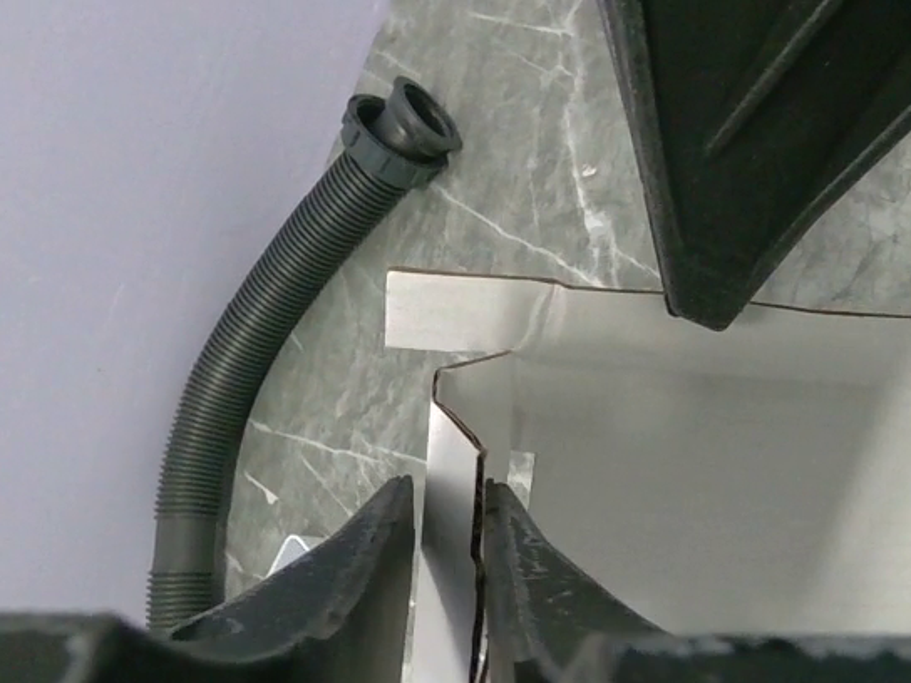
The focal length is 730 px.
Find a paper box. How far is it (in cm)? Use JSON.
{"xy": [808, 461], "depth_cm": 16.7}
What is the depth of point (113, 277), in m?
0.49
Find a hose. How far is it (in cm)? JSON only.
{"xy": [399, 129], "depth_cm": 44.3}
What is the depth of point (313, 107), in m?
0.55
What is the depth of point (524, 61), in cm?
44.7
